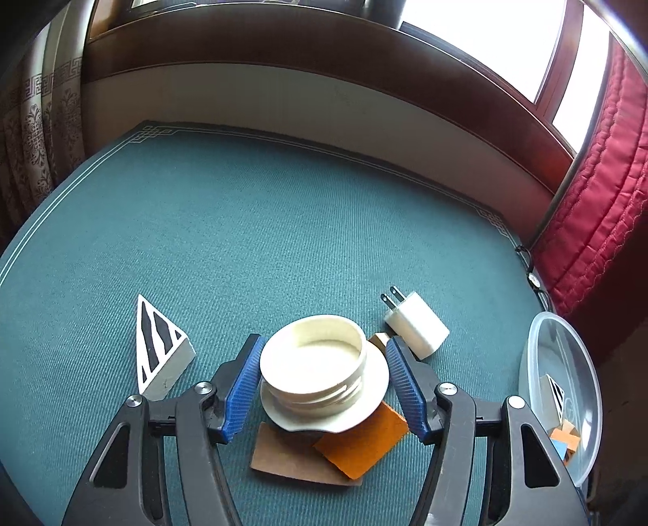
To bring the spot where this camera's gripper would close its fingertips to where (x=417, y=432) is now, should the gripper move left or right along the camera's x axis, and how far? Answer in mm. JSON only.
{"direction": "right", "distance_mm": 32}

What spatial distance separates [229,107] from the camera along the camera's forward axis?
32.2 cm

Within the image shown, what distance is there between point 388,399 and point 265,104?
41.7 centimetres

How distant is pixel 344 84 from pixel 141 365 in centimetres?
40.7

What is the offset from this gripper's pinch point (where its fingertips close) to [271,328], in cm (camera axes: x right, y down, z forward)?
(-3.4, 0.1, 2.8)

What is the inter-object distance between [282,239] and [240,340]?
0.325 feet

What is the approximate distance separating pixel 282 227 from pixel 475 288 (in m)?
0.219

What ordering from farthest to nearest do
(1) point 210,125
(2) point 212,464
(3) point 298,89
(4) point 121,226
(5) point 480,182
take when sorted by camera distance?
(5) point 480,182
(1) point 210,125
(3) point 298,89
(4) point 121,226
(2) point 212,464

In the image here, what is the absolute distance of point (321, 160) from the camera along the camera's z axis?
1.087 ft

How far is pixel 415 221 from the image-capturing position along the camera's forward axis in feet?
0.966

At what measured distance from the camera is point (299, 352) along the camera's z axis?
0.387 ft

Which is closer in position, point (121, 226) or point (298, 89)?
point (121, 226)

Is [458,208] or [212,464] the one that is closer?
[212,464]

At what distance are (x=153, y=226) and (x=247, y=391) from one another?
0.177m

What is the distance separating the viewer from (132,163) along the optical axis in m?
0.231

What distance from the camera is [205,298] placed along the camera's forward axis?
0.158m

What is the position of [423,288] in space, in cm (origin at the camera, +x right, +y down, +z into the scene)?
(9.4, 1.4, 22.2)

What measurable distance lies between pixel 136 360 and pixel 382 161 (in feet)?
1.401

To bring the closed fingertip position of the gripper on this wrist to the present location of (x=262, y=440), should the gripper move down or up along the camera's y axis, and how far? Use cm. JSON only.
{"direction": "down", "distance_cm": 4.7}

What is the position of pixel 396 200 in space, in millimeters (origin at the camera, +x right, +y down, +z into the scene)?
(97, -99, 314)

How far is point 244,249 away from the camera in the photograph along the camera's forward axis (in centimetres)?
19.5

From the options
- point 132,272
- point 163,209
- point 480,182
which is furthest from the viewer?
point 480,182

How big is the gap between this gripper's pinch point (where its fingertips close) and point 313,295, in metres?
0.058

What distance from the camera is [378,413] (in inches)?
4.13

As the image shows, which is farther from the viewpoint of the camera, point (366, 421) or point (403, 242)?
point (403, 242)

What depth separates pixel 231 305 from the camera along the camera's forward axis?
16.0cm

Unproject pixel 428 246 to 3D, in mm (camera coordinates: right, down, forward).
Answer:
(121, -32, 269)
